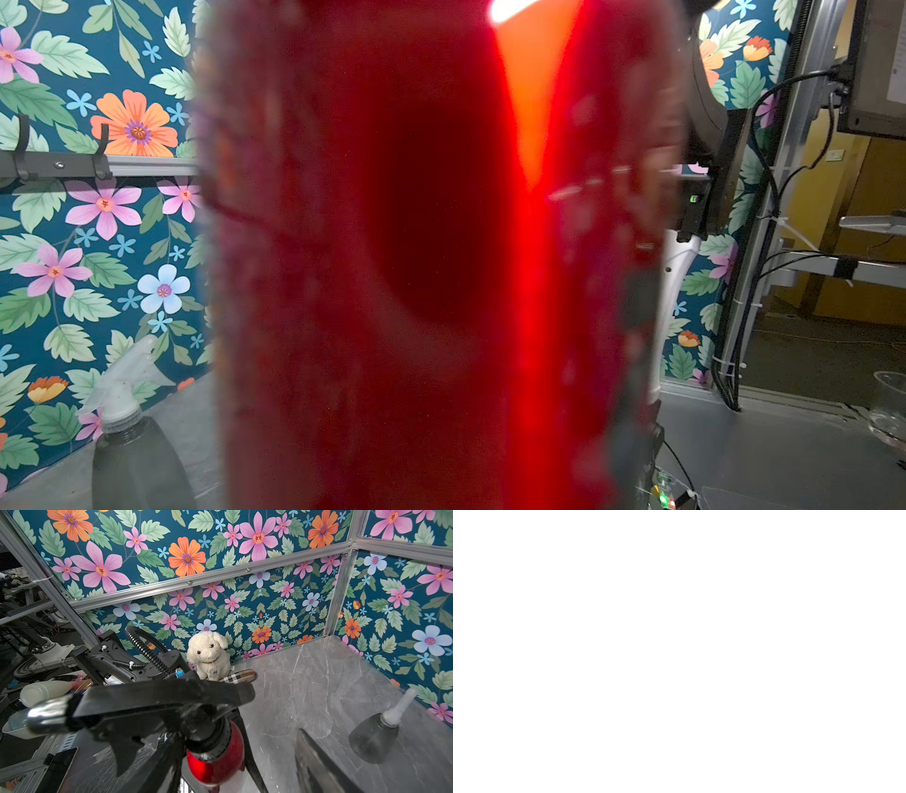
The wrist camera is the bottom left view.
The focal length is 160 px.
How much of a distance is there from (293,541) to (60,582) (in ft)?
2.475

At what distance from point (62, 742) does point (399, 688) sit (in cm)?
124.8

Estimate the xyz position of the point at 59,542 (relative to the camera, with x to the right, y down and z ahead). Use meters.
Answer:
(-0.465, -0.261, 0.421)

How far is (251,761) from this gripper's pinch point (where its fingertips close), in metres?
0.120

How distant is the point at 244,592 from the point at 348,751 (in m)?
0.589

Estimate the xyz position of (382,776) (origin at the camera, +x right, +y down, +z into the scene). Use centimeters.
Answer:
(38.3, 30.9, 40.9)

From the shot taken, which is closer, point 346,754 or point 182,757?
point 182,757

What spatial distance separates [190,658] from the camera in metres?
0.597

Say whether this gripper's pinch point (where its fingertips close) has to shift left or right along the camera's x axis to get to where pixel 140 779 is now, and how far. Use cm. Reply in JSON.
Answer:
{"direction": "left", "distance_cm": 4.1}

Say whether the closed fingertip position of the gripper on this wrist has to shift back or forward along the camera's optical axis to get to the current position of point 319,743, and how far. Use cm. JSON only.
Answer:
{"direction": "forward", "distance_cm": 38.4}

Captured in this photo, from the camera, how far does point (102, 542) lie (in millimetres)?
443

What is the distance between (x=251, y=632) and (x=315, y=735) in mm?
445

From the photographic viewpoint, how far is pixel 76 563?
0.453 meters

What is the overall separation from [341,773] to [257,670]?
0.662m

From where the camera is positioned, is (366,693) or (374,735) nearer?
(374,735)

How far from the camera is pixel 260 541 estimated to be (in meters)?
0.540

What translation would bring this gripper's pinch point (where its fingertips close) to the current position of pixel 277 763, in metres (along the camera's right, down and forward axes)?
(0.124, 0.260, 0.362)

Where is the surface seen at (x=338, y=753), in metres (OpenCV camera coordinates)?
(0.300, 0.283, 0.455)

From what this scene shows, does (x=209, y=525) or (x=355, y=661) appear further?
(x=355, y=661)

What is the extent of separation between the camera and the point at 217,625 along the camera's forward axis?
0.685 m

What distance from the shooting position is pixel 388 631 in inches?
22.86

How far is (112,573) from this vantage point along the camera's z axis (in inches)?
19.14

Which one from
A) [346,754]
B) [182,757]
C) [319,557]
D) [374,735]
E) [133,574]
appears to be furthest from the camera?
[319,557]

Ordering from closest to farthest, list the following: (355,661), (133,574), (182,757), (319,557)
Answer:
(182,757), (133,574), (319,557), (355,661)

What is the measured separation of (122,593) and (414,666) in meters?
0.975

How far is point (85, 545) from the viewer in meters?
0.438

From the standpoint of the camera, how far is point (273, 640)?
0.811 meters
